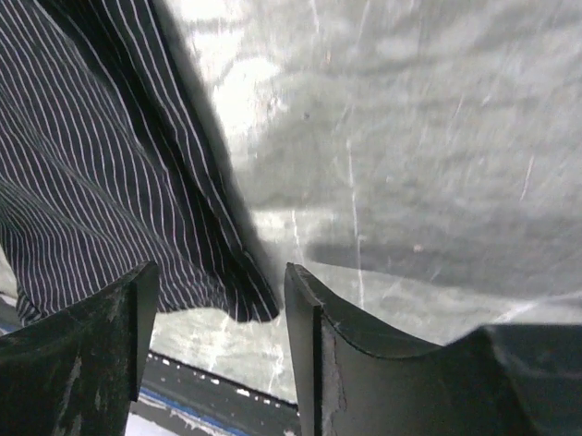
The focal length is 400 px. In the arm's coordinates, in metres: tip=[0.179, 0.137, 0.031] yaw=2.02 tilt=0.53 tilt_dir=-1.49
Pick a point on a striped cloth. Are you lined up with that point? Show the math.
Striped cloth: at (38, 83)
Going straight down, the gripper lands at: (250, 234)
Offset right in the image ~ -0.096 m
Offset up in the image ~ 0.048 m
Image right, in the arm's axes = (cos(yaw), sin(yaw)) = (cos(2.02), sin(2.02)) = (-0.434, 0.901)
Image up, in the arm's axes = (-sin(yaw), cos(yaw)) = (-0.901, -0.434)
Move = offset right * image right + offset up * image up = -0.096 * (-0.434, 0.901) + 0.048 * (-0.901, -0.434) = (-0.002, -0.107) m
Goal = tip + move = (0.179, 0.137) + (-0.002, -0.107) = (0.177, 0.030) m
Length of the move = sqrt((-0.002)**2 + (-0.107)**2) = 0.107 m
Lined up (within 0.02 m)? 0.107 >= 0.02, so no
